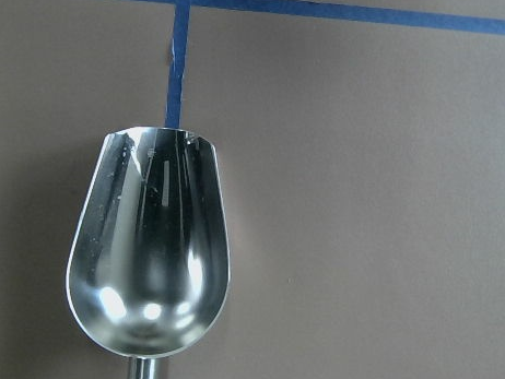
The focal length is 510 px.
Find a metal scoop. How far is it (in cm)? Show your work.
Position in the image: (148, 273)
Edge pixels: (67, 285), (212, 324)
Span in pixels = sqrt((212 - 67)^2 + (324 - 285)^2) = 150 px
True span: about 9.1 cm
Distance = focal length * true span / span in pixels = 510 * 9.1 / 150 = 30.9 cm
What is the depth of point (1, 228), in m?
0.347
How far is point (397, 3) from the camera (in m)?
0.350
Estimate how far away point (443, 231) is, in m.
0.355
